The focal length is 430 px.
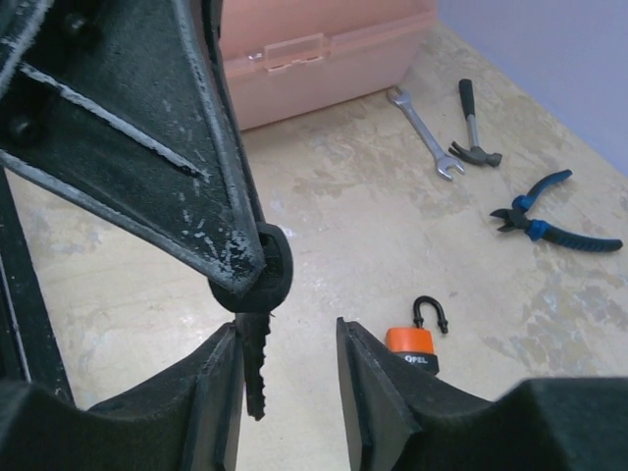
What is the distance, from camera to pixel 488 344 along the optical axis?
1.409 ft

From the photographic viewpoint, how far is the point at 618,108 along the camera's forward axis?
0.57m

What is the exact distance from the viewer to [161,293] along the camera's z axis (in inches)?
16.49

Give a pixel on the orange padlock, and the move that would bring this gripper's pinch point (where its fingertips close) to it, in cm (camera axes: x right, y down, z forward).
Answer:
[412,344], offset (9.9, 7.3, 24.9)

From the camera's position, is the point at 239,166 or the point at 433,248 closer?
the point at 239,166

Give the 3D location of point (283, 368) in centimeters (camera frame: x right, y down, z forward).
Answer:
(-2.9, 12.3, 39.3)

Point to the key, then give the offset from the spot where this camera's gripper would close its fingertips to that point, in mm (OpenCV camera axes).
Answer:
(253, 358), offset (-12, 11, -14)

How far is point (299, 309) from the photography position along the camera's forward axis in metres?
0.43

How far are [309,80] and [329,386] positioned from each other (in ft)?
1.13

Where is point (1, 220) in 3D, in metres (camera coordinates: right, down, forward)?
(-0.336, -0.016, 0.441)

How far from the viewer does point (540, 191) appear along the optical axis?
0.53m

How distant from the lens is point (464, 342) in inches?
16.86

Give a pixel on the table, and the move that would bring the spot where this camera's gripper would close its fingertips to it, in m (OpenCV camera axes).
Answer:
[345,196], offset (0.045, -0.074, 0.364)

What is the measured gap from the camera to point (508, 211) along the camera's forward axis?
50.7cm

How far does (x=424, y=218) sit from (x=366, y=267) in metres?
0.10

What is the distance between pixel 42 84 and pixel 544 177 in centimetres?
59.4

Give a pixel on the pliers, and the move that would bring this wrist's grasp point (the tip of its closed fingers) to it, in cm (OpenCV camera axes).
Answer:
[537,230], offset (26.2, -3.4, 34.7)

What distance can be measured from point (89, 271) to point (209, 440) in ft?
1.31

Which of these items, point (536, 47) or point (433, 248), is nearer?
point (433, 248)

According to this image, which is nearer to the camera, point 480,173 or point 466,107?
point 480,173

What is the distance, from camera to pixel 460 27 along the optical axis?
725 mm
